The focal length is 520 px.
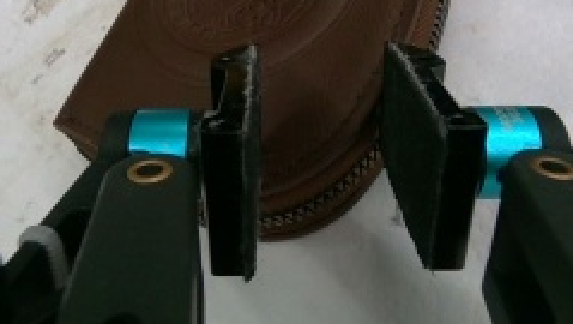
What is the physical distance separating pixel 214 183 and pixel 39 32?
149 mm

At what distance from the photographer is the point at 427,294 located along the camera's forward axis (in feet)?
0.370

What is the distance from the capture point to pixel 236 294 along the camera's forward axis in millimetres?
125

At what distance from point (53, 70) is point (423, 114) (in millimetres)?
144

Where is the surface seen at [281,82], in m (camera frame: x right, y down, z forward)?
(-0.001, -0.017, 0.113)

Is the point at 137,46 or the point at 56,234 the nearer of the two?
the point at 56,234

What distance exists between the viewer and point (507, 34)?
0.133m

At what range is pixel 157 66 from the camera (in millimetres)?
127

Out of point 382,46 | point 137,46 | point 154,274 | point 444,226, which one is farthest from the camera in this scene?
point 137,46

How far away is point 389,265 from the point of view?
0.117 metres

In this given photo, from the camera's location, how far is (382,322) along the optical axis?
113mm

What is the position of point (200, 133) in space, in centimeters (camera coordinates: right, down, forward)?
(-1.3, -0.4, 7.5)

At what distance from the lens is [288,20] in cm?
12.0

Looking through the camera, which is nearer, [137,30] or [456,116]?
[456,116]

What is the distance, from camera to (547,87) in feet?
0.405

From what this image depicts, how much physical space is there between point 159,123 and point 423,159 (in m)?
0.042

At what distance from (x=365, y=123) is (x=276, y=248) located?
39mm

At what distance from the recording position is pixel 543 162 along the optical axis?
73 mm

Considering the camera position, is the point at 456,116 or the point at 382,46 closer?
the point at 456,116

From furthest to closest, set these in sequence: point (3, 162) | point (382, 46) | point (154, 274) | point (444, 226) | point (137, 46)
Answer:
1. point (3, 162)
2. point (137, 46)
3. point (382, 46)
4. point (444, 226)
5. point (154, 274)

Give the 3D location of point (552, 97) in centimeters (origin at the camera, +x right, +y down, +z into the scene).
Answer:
(6.3, -1.5, 12.2)

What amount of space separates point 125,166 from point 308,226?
0.197ft
